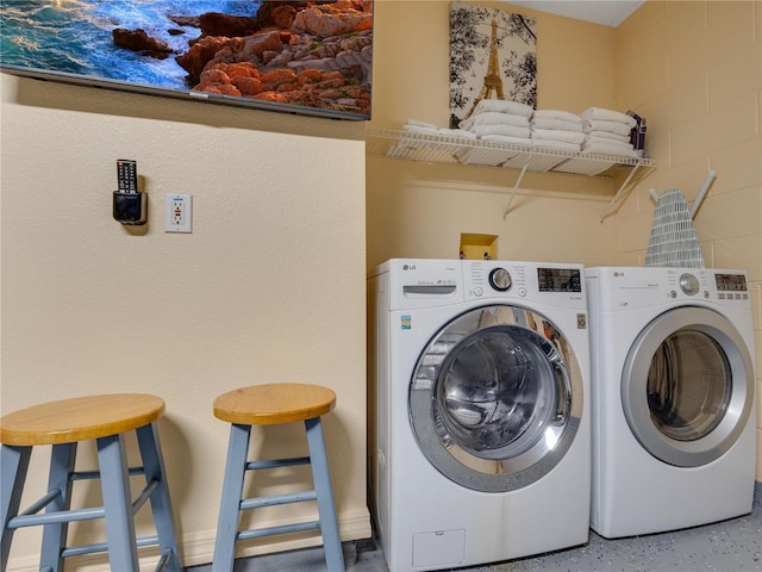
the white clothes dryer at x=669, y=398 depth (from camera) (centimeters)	174.5
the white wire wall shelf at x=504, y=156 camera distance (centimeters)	222.1
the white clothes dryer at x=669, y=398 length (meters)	0.940
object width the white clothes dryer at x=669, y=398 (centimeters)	57.8
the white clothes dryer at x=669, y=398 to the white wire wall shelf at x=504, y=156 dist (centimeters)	128.0
